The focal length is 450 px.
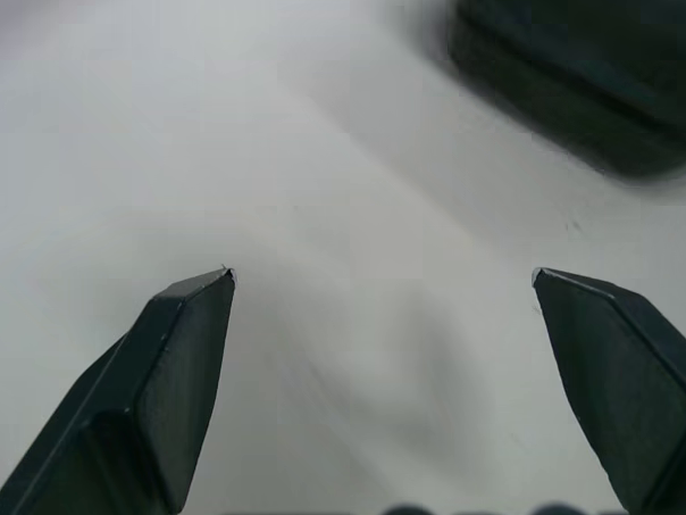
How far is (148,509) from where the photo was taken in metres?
0.065

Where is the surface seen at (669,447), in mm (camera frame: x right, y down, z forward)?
(46, 27, 61)

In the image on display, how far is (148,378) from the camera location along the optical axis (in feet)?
0.203

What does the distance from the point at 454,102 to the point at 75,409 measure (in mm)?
176

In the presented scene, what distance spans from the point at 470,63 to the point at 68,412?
0.194 m

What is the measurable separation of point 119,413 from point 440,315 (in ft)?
0.374

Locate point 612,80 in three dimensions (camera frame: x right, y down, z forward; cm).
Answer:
(10.3, -6.8, 16.8)

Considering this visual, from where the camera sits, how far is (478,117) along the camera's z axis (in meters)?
0.186

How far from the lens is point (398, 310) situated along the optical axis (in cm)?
15.5

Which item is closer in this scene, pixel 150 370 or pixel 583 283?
pixel 150 370

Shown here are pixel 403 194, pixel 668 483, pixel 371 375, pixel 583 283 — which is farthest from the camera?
pixel 403 194

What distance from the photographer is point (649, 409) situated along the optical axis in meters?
0.065

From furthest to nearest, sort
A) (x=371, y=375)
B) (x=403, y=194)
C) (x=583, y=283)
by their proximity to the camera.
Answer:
(x=403, y=194) > (x=371, y=375) > (x=583, y=283)

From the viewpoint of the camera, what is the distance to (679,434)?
0.060 m

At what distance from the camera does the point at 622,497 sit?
0.071m

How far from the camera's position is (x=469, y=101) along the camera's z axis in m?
0.190

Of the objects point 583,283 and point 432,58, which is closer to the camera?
point 583,283

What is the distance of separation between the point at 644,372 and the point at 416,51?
6.87 inches

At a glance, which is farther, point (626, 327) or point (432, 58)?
point (432, 58)

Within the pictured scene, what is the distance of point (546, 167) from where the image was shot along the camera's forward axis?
17.6 cm

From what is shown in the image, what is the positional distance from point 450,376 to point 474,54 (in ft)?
0.450

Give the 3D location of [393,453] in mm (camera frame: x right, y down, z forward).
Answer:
(15, 60, 136)
